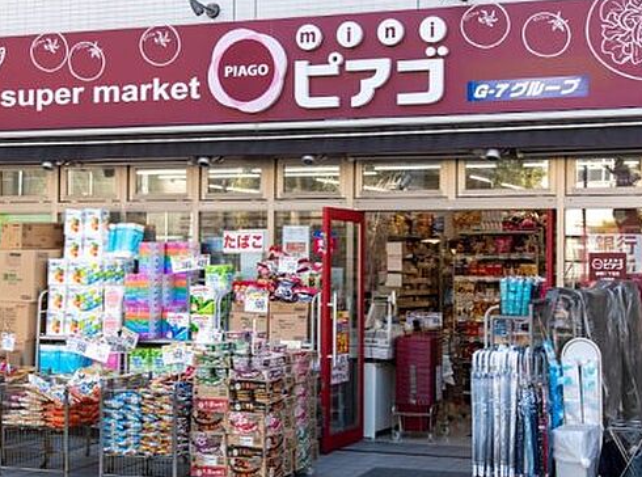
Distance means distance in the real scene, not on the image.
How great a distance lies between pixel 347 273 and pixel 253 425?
119 inches

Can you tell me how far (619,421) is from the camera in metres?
9.62

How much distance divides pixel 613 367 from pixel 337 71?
432 cm

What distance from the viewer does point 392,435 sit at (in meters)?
12.8

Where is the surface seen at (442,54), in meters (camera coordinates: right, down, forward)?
(1.24, -1.88, 11.65)

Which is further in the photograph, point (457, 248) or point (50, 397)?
point (457, 248)

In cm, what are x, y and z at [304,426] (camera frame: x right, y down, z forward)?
(-15, 171, 1038)

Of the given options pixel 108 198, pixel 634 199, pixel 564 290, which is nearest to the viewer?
pixel 564 290

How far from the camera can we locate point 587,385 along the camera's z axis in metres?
9.11

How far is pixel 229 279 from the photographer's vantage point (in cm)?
1253

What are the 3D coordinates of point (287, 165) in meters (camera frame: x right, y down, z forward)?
(-0.38, -0.82, 12.83)

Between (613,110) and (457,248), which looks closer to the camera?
(613,110)

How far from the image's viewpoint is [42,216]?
13912 mm

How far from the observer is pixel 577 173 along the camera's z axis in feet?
38.6

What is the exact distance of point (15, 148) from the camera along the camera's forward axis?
1332cm

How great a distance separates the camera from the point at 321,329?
11.7m

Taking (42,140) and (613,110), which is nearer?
(613,110)

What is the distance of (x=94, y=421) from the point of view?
415 inches

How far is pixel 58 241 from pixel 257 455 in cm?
498

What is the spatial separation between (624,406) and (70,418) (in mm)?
4953

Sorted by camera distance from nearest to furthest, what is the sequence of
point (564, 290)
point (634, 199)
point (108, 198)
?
point (564, 290) → point (634, 199) → point (108, 198)

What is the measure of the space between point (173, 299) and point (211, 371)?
3.09 metres

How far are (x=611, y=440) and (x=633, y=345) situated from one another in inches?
57.2
